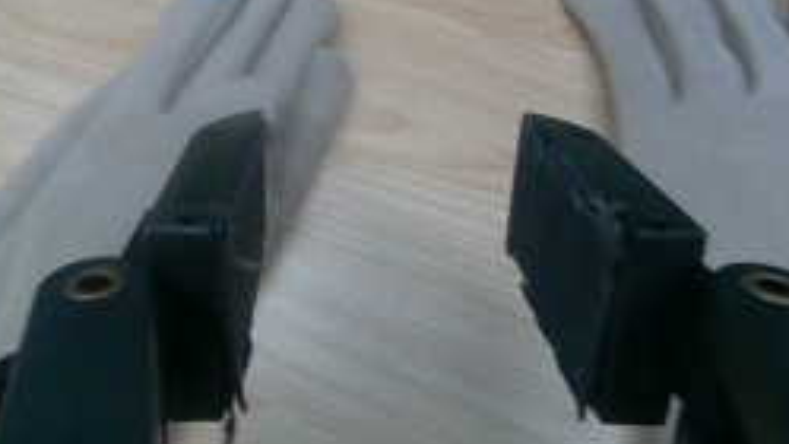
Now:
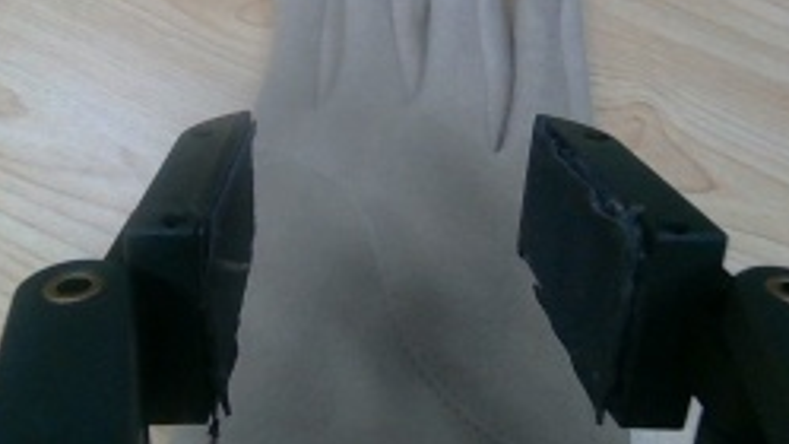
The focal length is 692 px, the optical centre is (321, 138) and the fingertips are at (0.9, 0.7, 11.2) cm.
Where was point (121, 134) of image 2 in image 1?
[493, 137]
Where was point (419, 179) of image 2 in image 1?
[783, 146]
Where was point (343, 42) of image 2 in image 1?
[676, 52]
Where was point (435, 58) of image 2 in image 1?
[759, 57]
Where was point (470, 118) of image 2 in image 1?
out of view
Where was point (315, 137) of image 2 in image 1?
[684, 122]
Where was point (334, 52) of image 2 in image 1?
[665, 61]
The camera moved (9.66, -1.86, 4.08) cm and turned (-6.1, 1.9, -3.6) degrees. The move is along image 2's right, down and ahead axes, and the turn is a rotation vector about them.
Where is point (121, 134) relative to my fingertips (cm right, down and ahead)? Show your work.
Match in image 1: (493, 137)
Lens distortion: small
Corrected for the turn = (493, 137) rotated by (6.1, -1.9, 3.6) degrees = (472, 73)
Disparity in x = 472 − 121 = 351 px
Pixels from centre = 472 − 321 = 151 px
Depth = (focal length × move right − pixels from centre × move ahead) / disparity = (692 × 9.66 − 151 × 4.08) / 351 = (6684.72 − 616.08) / 351 = 6068.64 / 351 = 17.3 cm
Right of the camera = (x − centre x) × depth / focal length = (121 − 321) × 17.3 / 692 = -5.0 cm
Down from the camera = (y − centre y) × depth / focal length = (134 − 138) × 17.3 / 692 = -0.1 cm
Offset = (right, down, depth) − fingertips = (-5.0, -0.1, 17.3) − (0.9, 0.7, 11.2) = (-5.9, -0.8, 6.1) cm
Between the fingers? no
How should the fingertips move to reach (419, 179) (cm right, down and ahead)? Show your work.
Match in image 1: (783, 146)
Lens distortion: small
Corrected for the turn = (783, 146) rotated by (6.1, -1.9, 3.6) degrees = (752, 101)
Disparity in x = 752 − 419 = 333 px
Pixels from centre = 752 − 321 = 431 px
Depth = (focal length × move right − pixels from centre × move ahead) / disparity = (692 × 9.66 − 431 × 4.08) / 333 = (6684.72 − 1758.48) / 333 = 4926.24 / 333 = 14.8 cm
Right of the camera = (x − centre x) × depth / focal length = (419 − 321) × 14.8 / 692 = 2.1 cm
Down from the camera = (y − centre y) × depth / focal length = (179 − 138) × 14.8 / 692 = 0.9 cm
Offset = (right, down, depth) − fingertips = (2.1, 0.9, 14.8) − (0.9, 0.7, 11.2) = (1.2, 0.2, 3.6) cm
Between the fingers? no
